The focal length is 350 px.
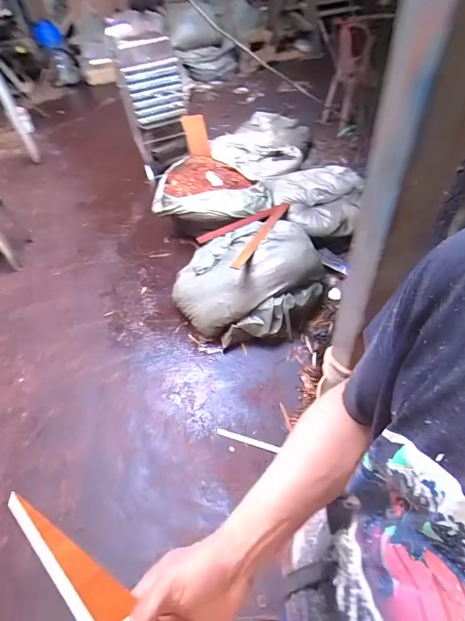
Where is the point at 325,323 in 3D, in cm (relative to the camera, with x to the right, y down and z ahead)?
(45.6, 6.3, 172.0)

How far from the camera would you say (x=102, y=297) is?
194.2 centimetres

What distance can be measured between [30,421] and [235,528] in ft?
4.721

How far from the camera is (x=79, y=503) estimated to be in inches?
49.11

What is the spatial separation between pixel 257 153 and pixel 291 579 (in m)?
2.531

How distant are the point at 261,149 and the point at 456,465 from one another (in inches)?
105.78

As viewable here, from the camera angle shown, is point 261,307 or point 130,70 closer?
point 261,307

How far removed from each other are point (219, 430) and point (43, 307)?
120.3cm

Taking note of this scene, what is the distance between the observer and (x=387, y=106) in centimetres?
31.2

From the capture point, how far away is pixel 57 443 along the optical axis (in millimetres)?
1437

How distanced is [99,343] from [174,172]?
3.527 feet

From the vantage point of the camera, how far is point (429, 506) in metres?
0.253

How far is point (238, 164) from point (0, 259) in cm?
179.0

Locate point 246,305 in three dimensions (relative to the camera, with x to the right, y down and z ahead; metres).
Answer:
(0.063, -0.021, 1.574)

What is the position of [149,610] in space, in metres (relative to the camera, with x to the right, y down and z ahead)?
(-0.071, 0.256, 0.299)

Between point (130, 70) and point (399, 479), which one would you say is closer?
point (399, 479)

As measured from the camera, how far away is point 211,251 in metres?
1.775

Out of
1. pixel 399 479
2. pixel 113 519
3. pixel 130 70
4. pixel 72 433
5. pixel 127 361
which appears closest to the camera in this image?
pixel 399 479

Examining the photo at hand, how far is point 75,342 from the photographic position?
5.869ft

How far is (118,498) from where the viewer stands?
4.116ft

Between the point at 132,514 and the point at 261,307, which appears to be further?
the point at 261,307

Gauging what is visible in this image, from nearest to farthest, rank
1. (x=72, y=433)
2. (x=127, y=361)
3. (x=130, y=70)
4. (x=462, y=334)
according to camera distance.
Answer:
(x=462, y=334) → (x=72, y=433) → (x=127, y=361) → (x=130, y=70)

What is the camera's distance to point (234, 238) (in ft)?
5.785
